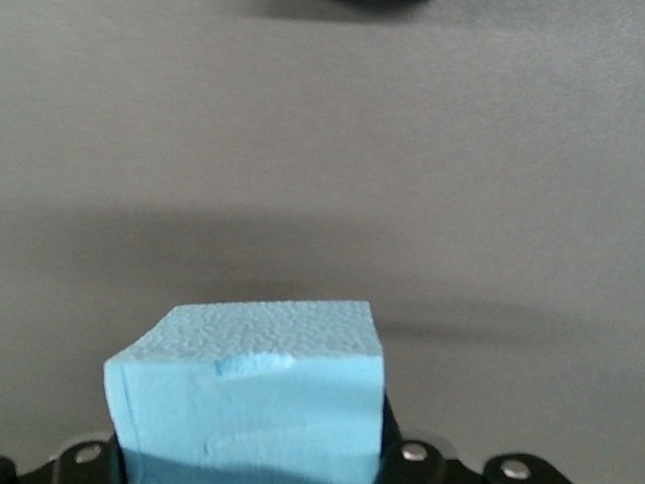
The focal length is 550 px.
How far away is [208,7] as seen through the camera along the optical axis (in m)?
0.229

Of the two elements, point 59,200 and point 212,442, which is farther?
point 59,200

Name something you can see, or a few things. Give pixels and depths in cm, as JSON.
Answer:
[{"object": "blue block", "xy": [248, 406], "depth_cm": 11.3}]

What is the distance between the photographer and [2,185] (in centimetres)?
25.3

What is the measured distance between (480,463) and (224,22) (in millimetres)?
229

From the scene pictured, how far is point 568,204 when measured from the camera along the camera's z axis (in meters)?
0.234

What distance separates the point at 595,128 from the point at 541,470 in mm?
163

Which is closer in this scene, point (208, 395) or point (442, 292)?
point (208, 395)

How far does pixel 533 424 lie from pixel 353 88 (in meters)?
0.169

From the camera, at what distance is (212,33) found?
231 millimetres

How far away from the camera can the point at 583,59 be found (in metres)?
0.222

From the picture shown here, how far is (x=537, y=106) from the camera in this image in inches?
8.92

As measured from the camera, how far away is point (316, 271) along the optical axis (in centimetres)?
24.9

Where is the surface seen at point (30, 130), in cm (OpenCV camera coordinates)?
(-13.6, -5.2, 24.6)

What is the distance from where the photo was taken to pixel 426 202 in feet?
0.783

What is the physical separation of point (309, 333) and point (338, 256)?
11.7 centimetres

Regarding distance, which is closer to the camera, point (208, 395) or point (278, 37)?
point (208, 395)

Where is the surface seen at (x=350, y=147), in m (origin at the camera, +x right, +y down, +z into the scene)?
(0.012, -0.041, 0.236)
